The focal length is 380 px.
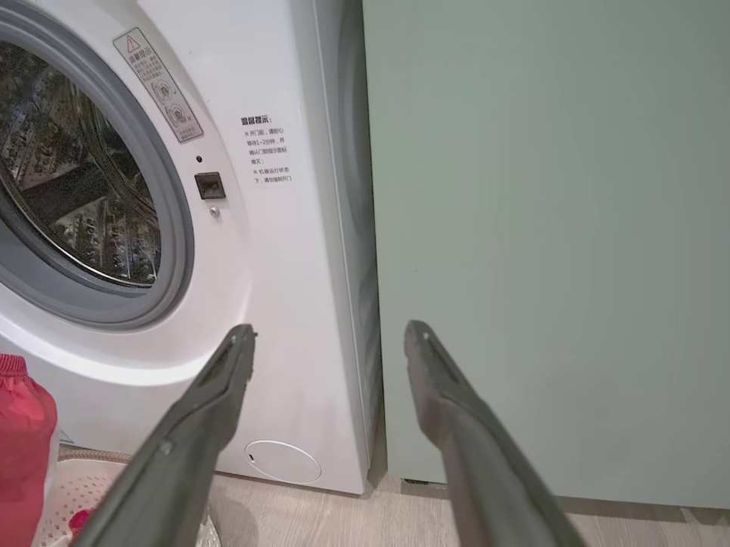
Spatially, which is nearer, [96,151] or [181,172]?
[181,172]

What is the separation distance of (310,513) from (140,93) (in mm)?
572

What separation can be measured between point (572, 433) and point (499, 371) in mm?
120

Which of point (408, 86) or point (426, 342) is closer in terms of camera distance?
point (426, 342)

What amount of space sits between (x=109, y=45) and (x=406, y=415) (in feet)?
1.424

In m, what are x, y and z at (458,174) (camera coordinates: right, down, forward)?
(0.063, -0.068, 0.264)

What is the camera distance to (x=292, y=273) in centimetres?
32.1

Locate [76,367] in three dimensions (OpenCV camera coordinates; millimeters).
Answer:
(-396, 130, 467)

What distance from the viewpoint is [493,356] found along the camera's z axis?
1.162 feet

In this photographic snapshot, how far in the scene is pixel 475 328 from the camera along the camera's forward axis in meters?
0.338

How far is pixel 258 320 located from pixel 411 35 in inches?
10.55

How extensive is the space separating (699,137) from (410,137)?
0.173 m

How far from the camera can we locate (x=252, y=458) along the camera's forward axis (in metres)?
0.521

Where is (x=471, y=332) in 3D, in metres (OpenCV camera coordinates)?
(0.093, 0.053, 0.340)

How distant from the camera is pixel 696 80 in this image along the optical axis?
220 mm

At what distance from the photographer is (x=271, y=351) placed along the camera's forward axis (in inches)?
15.06

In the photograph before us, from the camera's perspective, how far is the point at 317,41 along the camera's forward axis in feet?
0.751

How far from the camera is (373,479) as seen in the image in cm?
57.5

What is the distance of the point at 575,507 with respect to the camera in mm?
542

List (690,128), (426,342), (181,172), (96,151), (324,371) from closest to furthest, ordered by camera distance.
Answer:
1. (426,342)
2. (690,128)
3. (181,172)
4. (324,371)
5. (96,151)

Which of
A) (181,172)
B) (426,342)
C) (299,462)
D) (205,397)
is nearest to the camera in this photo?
(205,397)

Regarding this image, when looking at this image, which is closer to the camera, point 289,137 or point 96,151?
point 289,137

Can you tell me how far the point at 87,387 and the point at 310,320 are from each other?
1.254ft
